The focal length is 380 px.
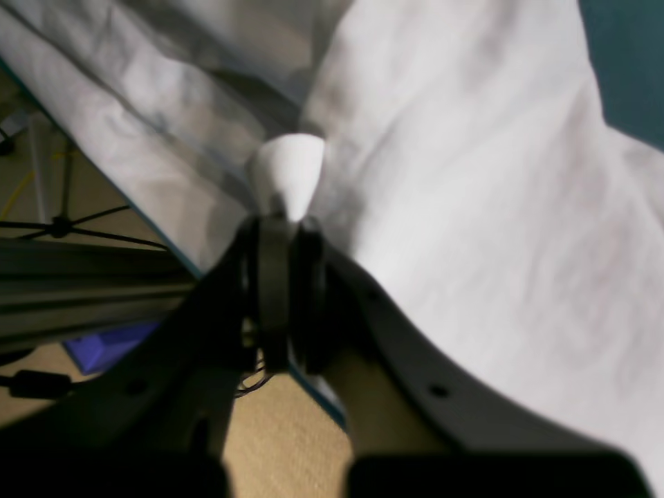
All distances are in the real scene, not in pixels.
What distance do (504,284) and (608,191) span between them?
0.171 ft

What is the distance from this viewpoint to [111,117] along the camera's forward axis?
0.216m

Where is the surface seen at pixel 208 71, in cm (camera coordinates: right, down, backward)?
(-7.1, -10.1, -21.0)

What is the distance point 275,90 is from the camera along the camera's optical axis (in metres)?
0.204

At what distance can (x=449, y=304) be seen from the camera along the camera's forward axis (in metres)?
0.154

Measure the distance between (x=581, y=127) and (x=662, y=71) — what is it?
0.193ft

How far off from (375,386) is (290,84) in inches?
6.90

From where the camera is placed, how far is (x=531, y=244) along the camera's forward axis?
159mm

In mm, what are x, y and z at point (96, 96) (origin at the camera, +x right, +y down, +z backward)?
(-146, -94, -219)

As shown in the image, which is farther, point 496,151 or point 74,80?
point 74,80

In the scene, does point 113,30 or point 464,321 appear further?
point 113,30

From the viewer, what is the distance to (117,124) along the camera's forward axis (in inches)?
8.47

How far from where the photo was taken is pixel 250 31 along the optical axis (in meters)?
0.204

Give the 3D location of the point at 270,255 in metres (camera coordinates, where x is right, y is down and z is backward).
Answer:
(-0.015, 0.002, -0.093)

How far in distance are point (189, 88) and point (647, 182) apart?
0.220 m

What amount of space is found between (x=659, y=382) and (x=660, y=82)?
12.6 centimetres

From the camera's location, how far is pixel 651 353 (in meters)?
0.165

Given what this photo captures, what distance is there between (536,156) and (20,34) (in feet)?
1.046

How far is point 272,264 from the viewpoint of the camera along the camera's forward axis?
93 millimetres

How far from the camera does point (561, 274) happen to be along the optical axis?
16.2 cm
